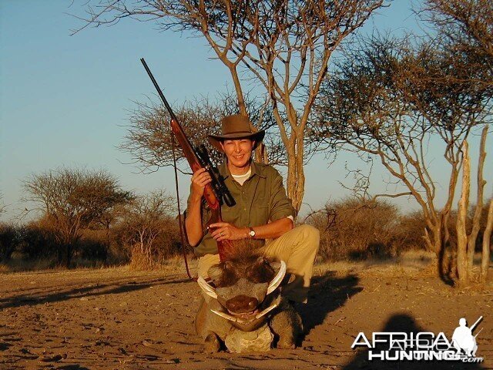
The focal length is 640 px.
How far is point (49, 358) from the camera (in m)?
4.52
